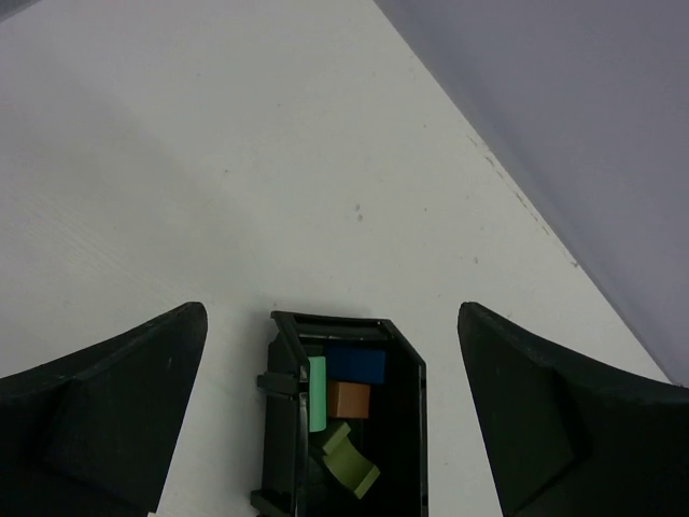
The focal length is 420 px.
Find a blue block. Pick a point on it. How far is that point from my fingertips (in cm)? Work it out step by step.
Where the fingertips would meet: pixel (328, 331), depth ≈ 14.8 cm
Blue block: pixel (350, 365), depth ≈ 37.0 cm
Ahead = object depth − fingertip depth = 37.0 − 14.8 = 22.2 cm
Right of the fingertips ≈ 0.7 cm
Down from the fingertips ≈ 6.7 cm
Total distance = √(ahead² + right² + down²) = √(22.2² + 0.7² + 6.7²) = 23.2 cm
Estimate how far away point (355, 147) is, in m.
0.451
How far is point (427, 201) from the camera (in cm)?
50.0
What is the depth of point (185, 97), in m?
0.354
